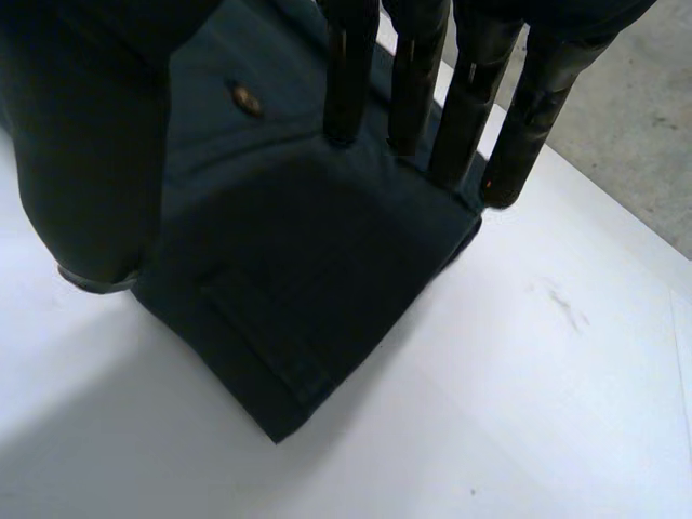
(1) Estimate how far from the lens the spot at pixel (28, 368) is.
Solution: Approximately 12.9 centimeters.
(2) For this image, determine the depth of the spot at pixel (682, 194).
Solution: Roughly 56.7 centimeters.
(3) Judging by depth only, is the spot at pixel (614, 162) nearer to the viewer than the spot at pixel (151, 444)?
Solution: no
(4) From the spot at pixel (28, 368), how far is the spot at pixel (682, 194)?
Solution: Close to 71.6 centimeters.
(5) what depth is the spot at pixel (297, 321) at
Solution: The depth is 17.6 centimeters.
(6) I'd like to know which is nearer the camera: the spot at pixel (410, 306) or the spot at pixel (218, 422).
Solution: The spot at pixel (218, 422) is nearer the lens.
